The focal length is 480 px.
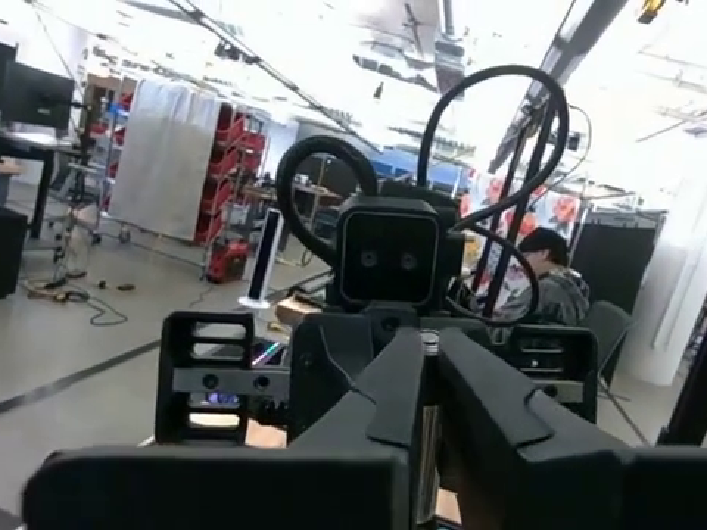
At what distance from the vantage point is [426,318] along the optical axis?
20.3 centimetres

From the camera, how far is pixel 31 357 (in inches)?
107.81

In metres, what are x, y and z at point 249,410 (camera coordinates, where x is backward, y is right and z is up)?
(-0.200, -0.042, -0.060)

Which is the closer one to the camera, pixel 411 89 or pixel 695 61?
pixel 695 61

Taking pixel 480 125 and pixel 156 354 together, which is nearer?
pixel 156 354

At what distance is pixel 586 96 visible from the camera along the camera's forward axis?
14.287 ft

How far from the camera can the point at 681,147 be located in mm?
4304

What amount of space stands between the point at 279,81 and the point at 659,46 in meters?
3.642

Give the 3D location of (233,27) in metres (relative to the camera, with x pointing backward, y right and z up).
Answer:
(-5.101, -1.245, 2.491)

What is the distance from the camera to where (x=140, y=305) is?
3848 mm

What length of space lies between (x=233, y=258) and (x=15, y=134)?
2043 millimetres

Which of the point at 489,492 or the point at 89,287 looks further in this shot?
the point at 89,287

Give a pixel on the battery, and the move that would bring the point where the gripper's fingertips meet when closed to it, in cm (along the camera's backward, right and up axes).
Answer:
(430, 340), offset (1.0, -0.2, 0.4)

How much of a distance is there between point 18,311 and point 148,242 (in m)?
1.943

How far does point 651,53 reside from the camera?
367.2cm

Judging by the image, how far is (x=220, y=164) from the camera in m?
4.910

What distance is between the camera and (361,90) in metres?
5.243

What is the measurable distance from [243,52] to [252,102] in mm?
509
